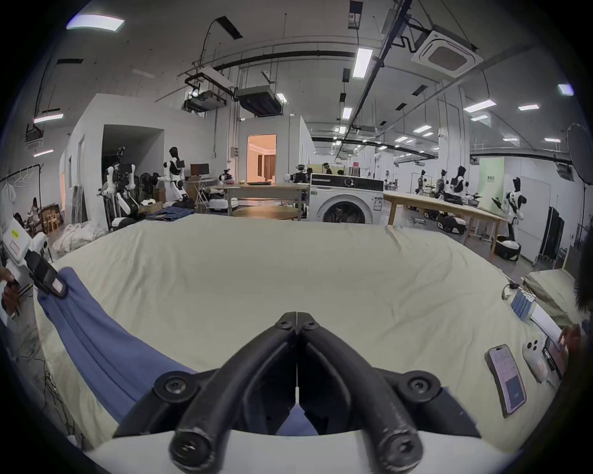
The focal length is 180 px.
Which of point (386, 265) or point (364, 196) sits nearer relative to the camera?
point (386, 265)

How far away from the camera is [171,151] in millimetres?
2838

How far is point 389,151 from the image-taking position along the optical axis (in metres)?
6.604

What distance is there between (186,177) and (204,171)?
656mm

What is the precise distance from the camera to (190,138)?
14.422ft

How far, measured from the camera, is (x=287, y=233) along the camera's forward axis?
2.474ft

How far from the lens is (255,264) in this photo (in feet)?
1.591

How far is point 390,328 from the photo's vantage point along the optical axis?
267mm

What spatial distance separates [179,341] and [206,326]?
5.9 cm

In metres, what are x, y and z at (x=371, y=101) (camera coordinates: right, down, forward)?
(3.630, -6.571, 6.292)

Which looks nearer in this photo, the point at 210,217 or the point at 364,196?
the point at 210,217

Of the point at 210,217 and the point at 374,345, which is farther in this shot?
the point at 210,217

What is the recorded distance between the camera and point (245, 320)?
0.941 feet

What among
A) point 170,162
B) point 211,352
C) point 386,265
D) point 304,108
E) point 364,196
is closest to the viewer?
point 211,352

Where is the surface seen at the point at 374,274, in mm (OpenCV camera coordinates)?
(215, 102, 444)

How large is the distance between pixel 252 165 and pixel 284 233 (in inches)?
261.51

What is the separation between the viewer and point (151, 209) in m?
2.346

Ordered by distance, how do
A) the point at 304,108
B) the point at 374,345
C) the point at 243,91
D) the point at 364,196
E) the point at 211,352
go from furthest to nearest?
the point at 304,108 > the point at 243,91 > the point at 364,196 > the point at 374,345 > the point at 211,352

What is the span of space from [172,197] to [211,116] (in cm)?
380.0

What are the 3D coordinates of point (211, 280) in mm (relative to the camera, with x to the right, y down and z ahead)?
(-210, 108, 391)

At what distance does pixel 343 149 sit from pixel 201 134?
5.913 meters

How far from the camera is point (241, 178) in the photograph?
626.6cm

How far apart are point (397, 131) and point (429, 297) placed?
9178 mm
